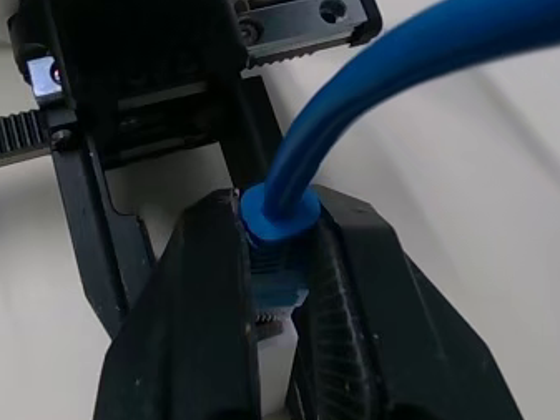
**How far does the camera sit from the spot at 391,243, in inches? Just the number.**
3.1

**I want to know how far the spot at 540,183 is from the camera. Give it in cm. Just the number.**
20.0

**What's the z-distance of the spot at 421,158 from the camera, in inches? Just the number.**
7.8

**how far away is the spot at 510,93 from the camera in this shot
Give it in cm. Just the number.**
21.9

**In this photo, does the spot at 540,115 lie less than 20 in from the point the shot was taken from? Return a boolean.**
True

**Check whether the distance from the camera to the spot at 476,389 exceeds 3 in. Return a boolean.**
False

